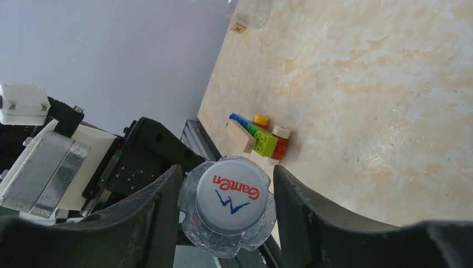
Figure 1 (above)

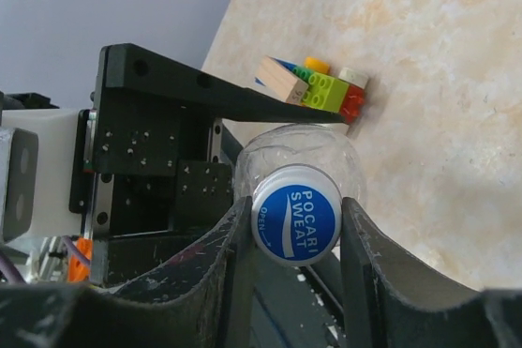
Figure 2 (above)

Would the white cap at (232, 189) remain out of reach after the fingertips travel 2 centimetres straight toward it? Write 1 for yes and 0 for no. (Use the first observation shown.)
1

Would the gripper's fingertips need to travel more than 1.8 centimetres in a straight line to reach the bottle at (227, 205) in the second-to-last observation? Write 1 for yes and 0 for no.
1

